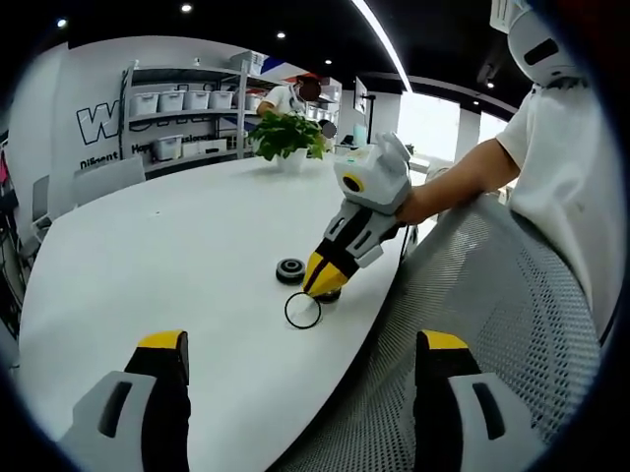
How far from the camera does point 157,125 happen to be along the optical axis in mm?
1758

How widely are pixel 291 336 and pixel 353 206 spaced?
17.6cm

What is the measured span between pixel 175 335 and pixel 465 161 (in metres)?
0.408

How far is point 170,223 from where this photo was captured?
17.27 inches

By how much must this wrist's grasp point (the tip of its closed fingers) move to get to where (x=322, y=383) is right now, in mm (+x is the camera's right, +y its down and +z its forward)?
(7, 83, 53)

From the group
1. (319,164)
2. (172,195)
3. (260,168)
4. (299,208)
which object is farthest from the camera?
(319,164)

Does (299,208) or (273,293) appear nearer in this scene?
(273,293)

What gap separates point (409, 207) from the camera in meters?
0.260

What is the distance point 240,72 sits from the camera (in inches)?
73.59

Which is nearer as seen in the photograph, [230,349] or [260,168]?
[230,349]

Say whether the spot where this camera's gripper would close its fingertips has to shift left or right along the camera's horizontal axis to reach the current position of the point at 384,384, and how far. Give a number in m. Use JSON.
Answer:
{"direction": "right", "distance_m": 0.067}

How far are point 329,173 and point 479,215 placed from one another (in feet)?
2.780

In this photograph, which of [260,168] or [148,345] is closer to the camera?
[148,345]

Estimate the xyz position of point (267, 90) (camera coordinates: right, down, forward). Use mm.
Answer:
(-749, -2522, 2838)

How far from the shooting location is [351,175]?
208 millimetres

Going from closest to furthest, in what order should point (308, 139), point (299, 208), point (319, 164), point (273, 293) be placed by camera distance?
point (273, 293)
point (299, 208)
point (308, 139)
point (319, 164)

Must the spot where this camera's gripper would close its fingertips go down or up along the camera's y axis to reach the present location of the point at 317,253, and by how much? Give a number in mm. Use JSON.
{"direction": "up", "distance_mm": 41}

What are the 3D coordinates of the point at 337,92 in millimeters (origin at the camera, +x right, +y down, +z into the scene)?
(579, -3295, 3834)

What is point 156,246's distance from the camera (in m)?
0.348

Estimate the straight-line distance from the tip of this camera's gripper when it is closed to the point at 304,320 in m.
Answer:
0.133

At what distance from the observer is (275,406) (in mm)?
143

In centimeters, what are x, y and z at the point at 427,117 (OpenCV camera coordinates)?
(299.5, -314.1, 409.0)

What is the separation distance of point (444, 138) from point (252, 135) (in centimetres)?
534.3

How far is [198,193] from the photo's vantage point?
25.70 inches

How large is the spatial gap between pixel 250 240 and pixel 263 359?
0.250 metres

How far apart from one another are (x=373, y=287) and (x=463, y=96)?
20.049 feet

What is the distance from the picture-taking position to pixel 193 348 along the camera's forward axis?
0.183 meters
